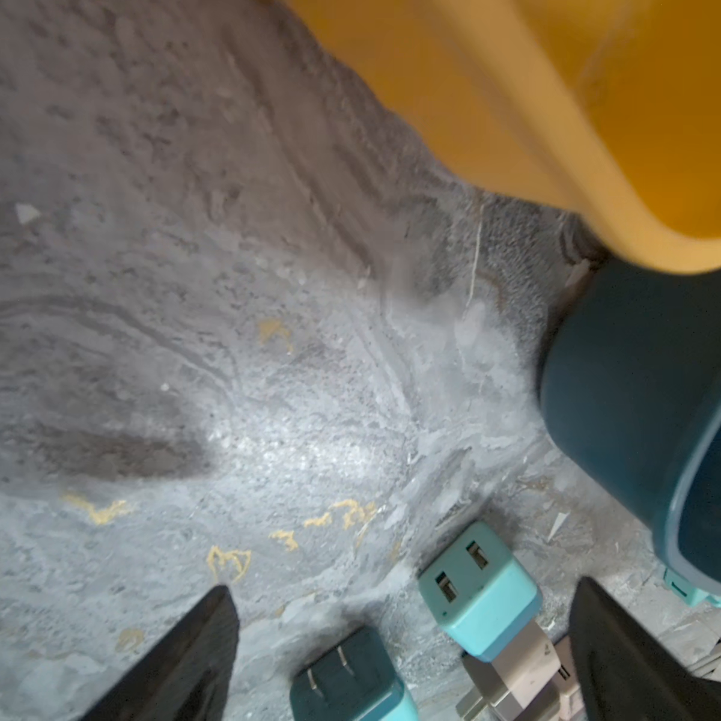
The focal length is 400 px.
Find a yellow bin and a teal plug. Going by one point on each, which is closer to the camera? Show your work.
Yellow bin: pixel (675, 118), depth ~ 10.2 cm
Teal plug: pixel (479, 592), depth ~ 16.1 cm
Comparison: 10.2 < 16.1
Closer: yellow bin
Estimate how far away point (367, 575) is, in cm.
16.1
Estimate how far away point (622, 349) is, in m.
0.125
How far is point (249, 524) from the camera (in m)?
0.126
